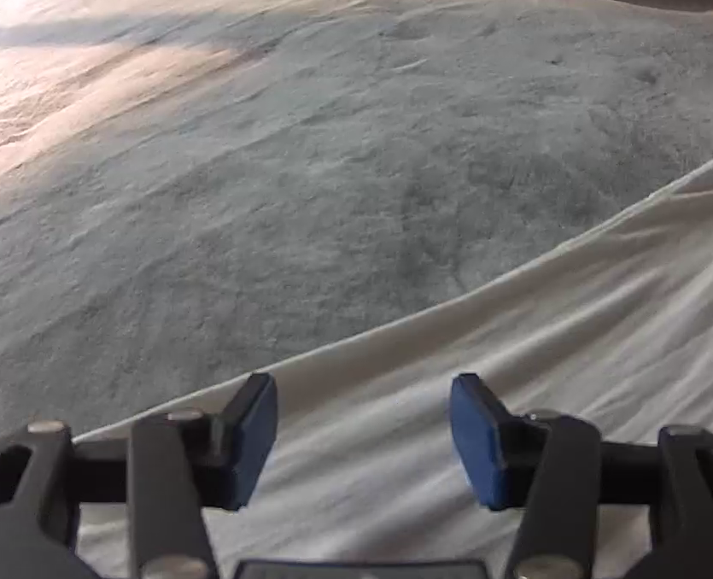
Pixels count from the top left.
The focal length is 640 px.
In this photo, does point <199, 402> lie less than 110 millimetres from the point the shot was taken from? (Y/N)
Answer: N
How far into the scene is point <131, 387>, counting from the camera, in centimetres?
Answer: About 21.1 centimetres from the camera.
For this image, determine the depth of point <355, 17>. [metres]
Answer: Estimated at 0.434 metres.
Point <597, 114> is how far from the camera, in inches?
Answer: Point <597, 114> sits about 11.2 inches away.
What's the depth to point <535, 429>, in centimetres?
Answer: Close to 10.5 centimetres.
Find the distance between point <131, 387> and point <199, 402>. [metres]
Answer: approx 0.029 metres
